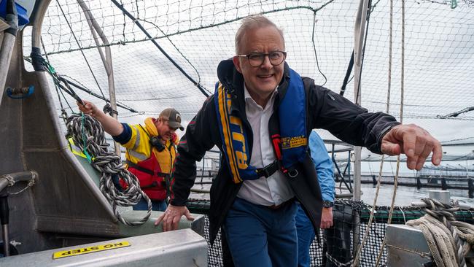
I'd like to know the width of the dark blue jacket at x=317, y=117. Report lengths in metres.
0.583

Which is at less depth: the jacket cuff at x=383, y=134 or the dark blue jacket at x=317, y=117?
jacket cuff

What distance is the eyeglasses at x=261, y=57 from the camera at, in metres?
0.968

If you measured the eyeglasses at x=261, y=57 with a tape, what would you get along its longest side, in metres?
0.140

